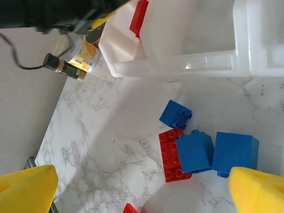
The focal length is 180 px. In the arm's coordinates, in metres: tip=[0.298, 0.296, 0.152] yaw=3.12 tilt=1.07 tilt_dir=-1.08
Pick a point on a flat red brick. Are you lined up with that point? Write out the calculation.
Flat red brick: pixel (173, 155)
Going straight down, the gripper lands at: (220, 181)
Gap right in the picture ~ -0.054 m
Gap up in the picture ~ 0.032 m
Picture right, in the arm's axes = (cos(yaw), sin(yaw)) = (cos(3.12), sin(3.12)) = (-1.000, 0.022)
Picture up, in the arm's axes = (-sin(yaw), cos(yaw)) = (-0.022, -1.000)
Move = gap right * picture right + gap up * picture up = -0.054 * (-1.000, 0.022) + 0.032 * (-0.022, -1.000) = (0.053, -0.033) m
Target = tip + move = (0.298, 0.296) + (0.053, -0.033) = (0.351, 0.263) m
Distance to move = sqrt(0.053**2 + (-0.033)**2) = 0.062 m
Lined up (within 0.02 m)? 0.062 >= 0.02, so no
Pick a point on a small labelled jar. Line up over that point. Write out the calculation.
Small labelled jar: pixel (80, 58)
Going straight down, the gripper lands at: (220, 181)
Gap right in the picture ~ -0.286 m
Gap up in the picture ~ 0.297 m
Picture right, in the arm's axes = (cos(yaw), sin(yaw)) = (cos(3.12), sin(3.12)) = (-1.000, 0.022)
Picture up, in the arm's axes = (-sin(yaw), cos(yaw)) = (-0.022, -1.000)
Move = gap right * picture right + gap up * picture up = -0.286 * (-1.000, 0.022) + 0.297 * (-0.022, -1.000) = (0.279, -0.303) m
Target = tip + move = (0.298, 0.296) + (0.279, -0.303) = (0.577, -0.007) m
Distance to move = sqrt(0.279**2 + (-0.303)**2) = 0.412 m
Lined up already (within 0.02 m)? 0.412 >= 0.02, so no
